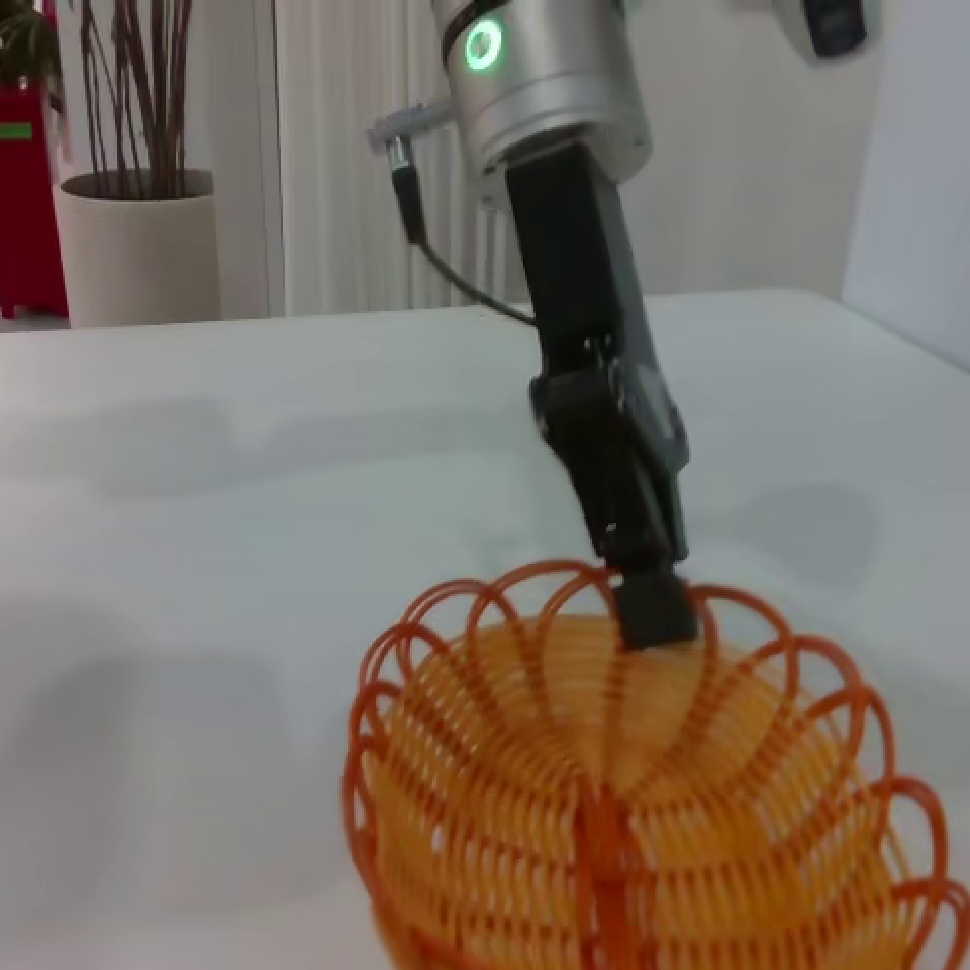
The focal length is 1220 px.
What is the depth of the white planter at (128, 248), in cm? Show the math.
Actual size ≈ 29.8 cm
Edge pixels: (64, 252), (215, 243)
Apparent size = √((215 − 64)² + (252 − 243)²) = 151 px
Depth = focal length × actual size / apparent size = 1220 × 29.8 / 151 = 240.8 cm
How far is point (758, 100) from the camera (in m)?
1.003
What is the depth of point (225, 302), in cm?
258.7
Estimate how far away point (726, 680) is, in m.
0.359
